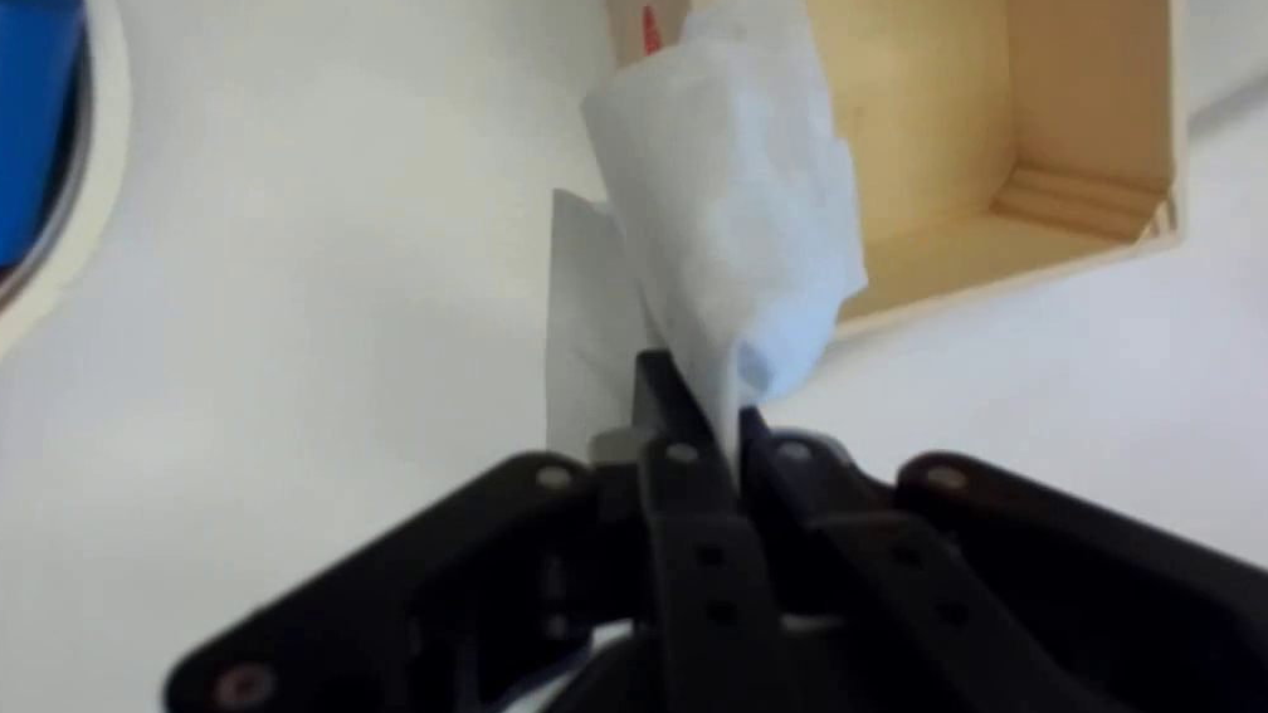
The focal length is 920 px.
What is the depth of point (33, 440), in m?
0.27
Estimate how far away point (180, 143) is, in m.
0.26
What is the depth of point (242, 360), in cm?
27.3
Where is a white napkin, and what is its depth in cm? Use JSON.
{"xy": [721, 152], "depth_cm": 14.2}
